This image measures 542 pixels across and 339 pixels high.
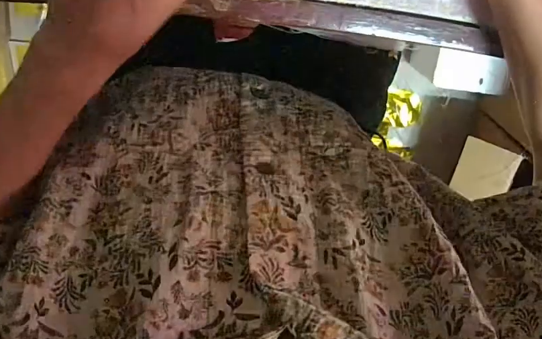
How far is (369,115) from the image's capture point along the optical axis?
56.1 centimetres

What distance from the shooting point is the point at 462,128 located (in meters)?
0.992

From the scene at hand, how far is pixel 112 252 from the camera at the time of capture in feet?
0.735

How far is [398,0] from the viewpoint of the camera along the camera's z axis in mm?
282

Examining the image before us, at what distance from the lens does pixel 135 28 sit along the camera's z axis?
213 millimetres

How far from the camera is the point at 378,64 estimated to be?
0.532 meters

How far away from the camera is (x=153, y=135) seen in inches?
11.64

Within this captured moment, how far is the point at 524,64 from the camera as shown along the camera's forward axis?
257 mm

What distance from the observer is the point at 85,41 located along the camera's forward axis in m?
0.203
